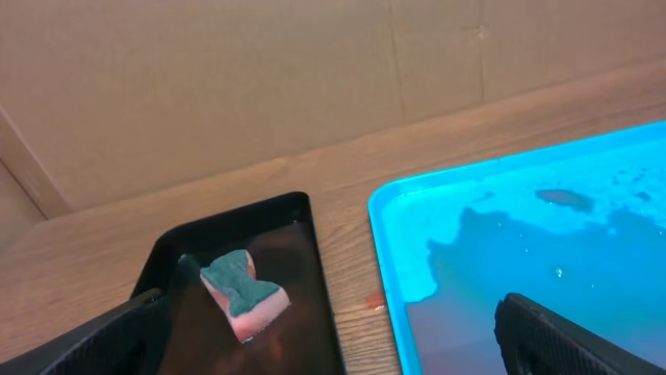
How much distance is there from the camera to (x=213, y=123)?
59.5 cm

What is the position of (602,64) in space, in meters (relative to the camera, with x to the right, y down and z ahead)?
(0.479, -0.223, 0.600)

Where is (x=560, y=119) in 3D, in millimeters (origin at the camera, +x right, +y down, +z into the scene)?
(331, -102, 492)

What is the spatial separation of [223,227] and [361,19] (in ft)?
1.263

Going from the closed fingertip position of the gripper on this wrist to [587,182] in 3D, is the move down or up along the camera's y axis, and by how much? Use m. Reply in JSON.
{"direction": "up", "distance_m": 0.040}

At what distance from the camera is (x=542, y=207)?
340 mm

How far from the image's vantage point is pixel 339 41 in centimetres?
54.9

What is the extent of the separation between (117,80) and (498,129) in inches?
24.19

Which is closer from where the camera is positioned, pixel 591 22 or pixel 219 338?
pixel 219 338

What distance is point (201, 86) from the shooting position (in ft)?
1.854

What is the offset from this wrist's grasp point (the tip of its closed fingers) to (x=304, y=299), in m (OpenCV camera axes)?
(-0.028, 0.070, 0.221)

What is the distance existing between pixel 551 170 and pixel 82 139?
2.388ft

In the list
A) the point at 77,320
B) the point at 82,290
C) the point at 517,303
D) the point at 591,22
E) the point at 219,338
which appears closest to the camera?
the point at 517,303

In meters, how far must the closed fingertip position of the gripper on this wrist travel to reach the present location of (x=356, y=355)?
0.190

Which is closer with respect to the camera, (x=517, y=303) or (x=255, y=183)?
(x=517, y=303)

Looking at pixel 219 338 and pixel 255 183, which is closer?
pixel 219 338

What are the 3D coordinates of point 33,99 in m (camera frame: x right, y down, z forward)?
(-0.499, -0.147, 0.554)

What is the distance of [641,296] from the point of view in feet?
0.789

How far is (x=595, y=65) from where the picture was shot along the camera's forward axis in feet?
1.967

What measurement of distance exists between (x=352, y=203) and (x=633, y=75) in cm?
53.0

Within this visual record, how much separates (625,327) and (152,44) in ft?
2.153

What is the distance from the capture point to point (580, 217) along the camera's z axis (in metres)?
0.318

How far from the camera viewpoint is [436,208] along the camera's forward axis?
38.2 cm

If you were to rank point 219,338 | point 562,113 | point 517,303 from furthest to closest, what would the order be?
point 562,113 > point 219,338 > point 517,303

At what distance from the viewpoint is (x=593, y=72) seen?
60.5 cm

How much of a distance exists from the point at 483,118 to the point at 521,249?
0.318m

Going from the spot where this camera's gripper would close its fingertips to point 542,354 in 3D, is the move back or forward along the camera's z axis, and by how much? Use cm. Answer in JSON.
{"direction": "back", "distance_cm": 1.9}
